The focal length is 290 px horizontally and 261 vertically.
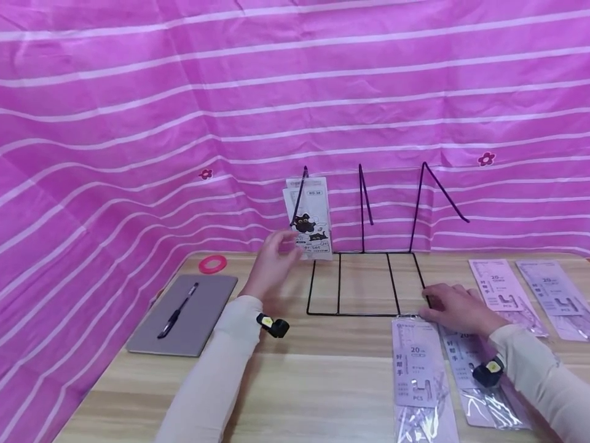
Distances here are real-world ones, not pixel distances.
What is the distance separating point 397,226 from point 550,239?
0.364m

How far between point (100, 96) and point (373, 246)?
62.2 cm

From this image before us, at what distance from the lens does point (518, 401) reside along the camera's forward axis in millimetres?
393

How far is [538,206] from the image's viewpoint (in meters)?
0.569

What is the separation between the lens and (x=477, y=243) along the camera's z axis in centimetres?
65.9

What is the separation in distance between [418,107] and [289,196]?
298mm

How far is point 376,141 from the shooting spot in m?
0.550

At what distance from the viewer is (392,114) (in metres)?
0.514

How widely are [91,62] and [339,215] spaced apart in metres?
0.510

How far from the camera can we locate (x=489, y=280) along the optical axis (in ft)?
1.953

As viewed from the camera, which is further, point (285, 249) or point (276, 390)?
point (285, 249)

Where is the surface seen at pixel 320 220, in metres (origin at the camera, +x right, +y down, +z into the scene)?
(0.054, -0.003, 0.586)

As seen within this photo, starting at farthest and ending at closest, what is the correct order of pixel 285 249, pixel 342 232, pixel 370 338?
pixel 342 232
pixel 285 249
pixel 370 338

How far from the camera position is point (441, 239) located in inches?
26.14

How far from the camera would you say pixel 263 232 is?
74.4cm

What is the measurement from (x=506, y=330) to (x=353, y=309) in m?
0.272

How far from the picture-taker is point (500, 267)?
0.624 m

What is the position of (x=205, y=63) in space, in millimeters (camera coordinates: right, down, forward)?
(-149, -295, 498)

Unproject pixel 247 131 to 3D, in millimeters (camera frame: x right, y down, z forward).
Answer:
(-91, -194, 566)

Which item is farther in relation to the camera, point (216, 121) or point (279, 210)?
point (279, 210)

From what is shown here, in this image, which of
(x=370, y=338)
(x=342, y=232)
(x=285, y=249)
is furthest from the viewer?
(x=342, y=232)

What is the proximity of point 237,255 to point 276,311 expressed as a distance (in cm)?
22.9

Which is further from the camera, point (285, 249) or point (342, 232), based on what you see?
point (342, 232)
